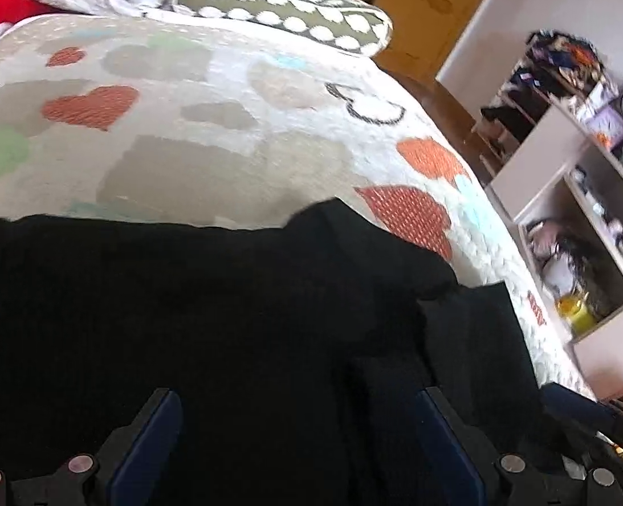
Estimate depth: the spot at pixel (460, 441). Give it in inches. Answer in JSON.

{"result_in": 3.0}

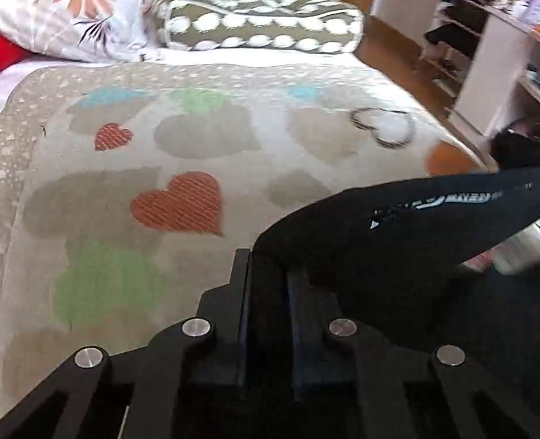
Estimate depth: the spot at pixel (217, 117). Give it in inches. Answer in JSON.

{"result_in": 16.9}

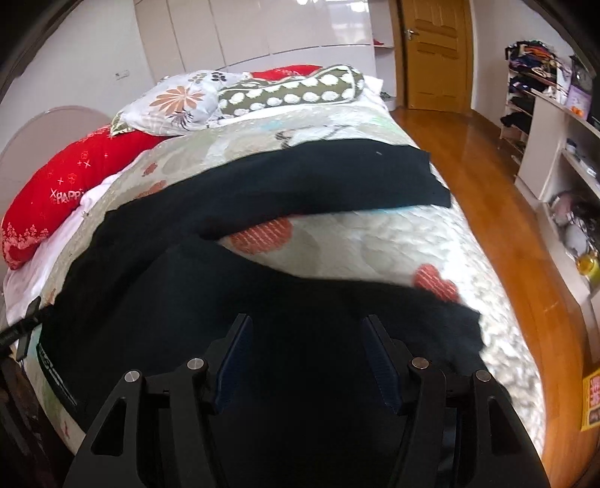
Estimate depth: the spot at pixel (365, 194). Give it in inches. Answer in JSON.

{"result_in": 8.2}

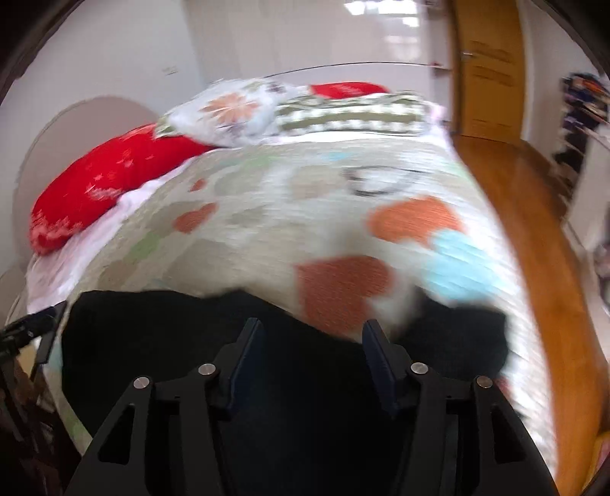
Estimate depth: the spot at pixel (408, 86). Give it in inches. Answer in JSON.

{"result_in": 54.2}

